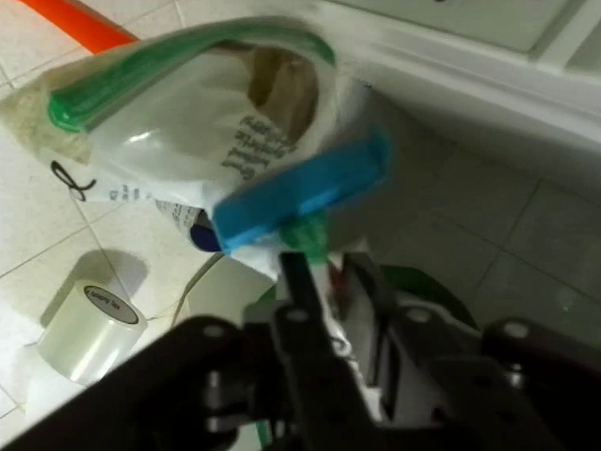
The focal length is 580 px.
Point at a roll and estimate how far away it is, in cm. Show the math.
Location: (96, 326)
Edges: (64, 375), (117, 295)
Size in the image = √((117 - 64)² + (375 - 295)²) = 96 px
Real size ≈ 6.4 cm
Distance = focal length × real size / size in the image = 580 × 6.4 / 96 = 38.7 cm
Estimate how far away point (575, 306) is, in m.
0.475
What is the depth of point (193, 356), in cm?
11.1
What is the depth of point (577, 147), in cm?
27.0
